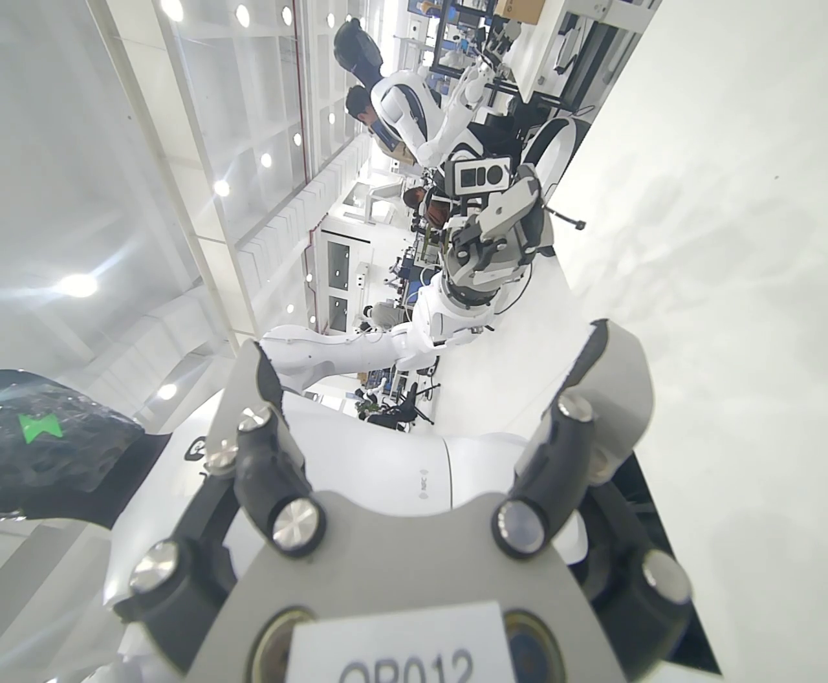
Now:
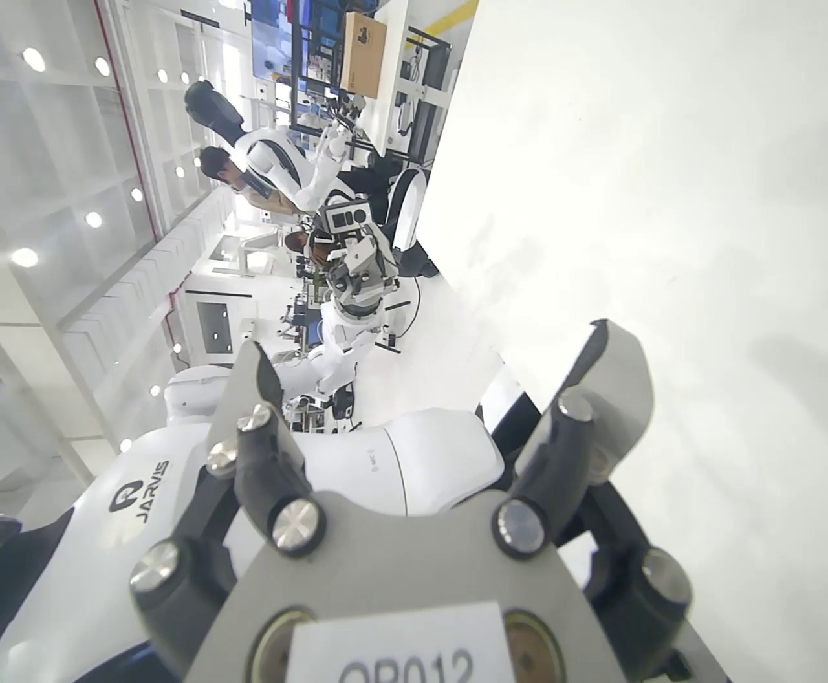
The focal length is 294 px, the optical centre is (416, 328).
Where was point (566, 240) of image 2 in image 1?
out of view
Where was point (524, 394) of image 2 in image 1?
hidden
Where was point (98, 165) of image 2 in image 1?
[272, 112]
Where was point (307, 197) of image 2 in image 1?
[430, 152]
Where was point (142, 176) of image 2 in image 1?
[303, 122]
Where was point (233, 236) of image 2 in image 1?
[364, 183]
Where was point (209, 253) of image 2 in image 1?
[343, 198]
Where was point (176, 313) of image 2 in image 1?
[312, 248]
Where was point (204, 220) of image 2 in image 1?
[344, 166]
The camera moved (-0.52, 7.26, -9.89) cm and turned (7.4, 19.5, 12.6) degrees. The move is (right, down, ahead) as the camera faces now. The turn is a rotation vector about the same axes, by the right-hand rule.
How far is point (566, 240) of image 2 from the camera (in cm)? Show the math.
In image 1: out of view, so can't triangulate
Depth ≈ 31.2 cm
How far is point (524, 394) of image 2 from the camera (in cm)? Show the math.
In image 1: hidden, so can't triangulate
Depth ≈ 80.9 cm
